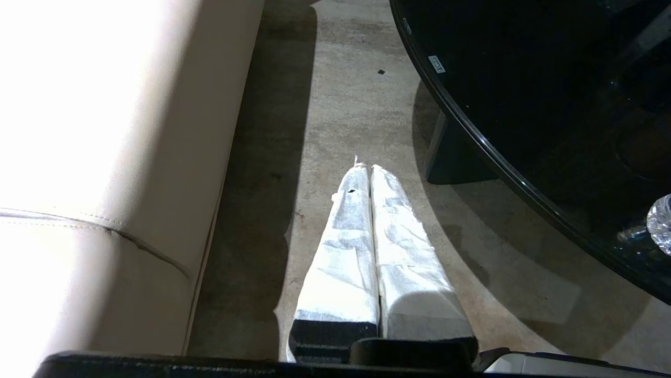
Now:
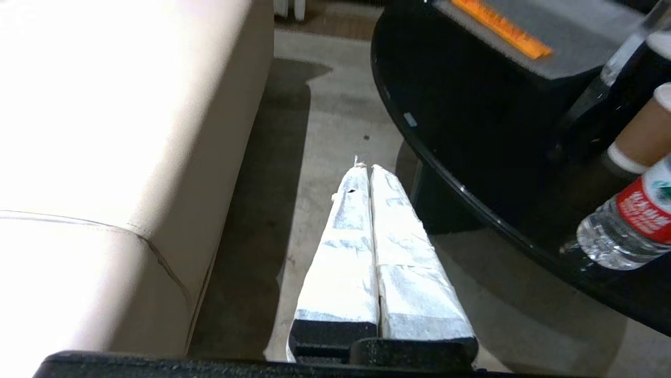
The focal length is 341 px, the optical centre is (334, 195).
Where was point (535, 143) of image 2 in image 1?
[595, 92]
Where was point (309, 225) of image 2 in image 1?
[318, 176]
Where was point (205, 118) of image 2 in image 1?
[180, 69]
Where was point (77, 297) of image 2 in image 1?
[37, 312]
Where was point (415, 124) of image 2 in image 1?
[442, 70]
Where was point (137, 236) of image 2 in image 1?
[105, 228]
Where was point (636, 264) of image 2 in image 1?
out of view
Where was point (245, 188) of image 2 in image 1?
[247, 135]
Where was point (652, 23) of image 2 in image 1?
out of view
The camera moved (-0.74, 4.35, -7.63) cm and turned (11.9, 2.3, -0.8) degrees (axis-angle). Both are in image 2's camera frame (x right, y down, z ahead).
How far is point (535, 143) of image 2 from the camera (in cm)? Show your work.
Same point in image 1: (595, 92)
Lens distortion: small
Corrected for the turn = (595, 92) rotated by (-11.9, -2.3, 0.8) degrees = (566, 171)
Shift in x = 566 − 535 = 31 px
Pixels from centre = 566 − 334 = 232 px
Depth = (focal length × move right − pixels from centre × move ahead) / shift = (341 × (-0.74) − 232 × (-7.63)) / 31 = (-252.34 − (-1770.16)) / 31 = 1517.82 / 31 = 49.0 cm
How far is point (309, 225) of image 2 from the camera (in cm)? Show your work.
Same point in image 1: (318, 176)
Lens distortion: small
Corrected for the turn = (318, 176) rotated by (-11.9, -2.3, 0.8) degrees = (304, 247)
Shift in y = 247 − 225 = 22 px
Pixels from centre = 247 − 195 = 52 px
Depth = (focal length × move down − pixels from centre × move ahead) / shift = (341 × 4.35 − 52 × (-7.63)) / 22 = (1483.35 − (-396.76)) / 22 = 1880.11 / 22 = 85.5 cm
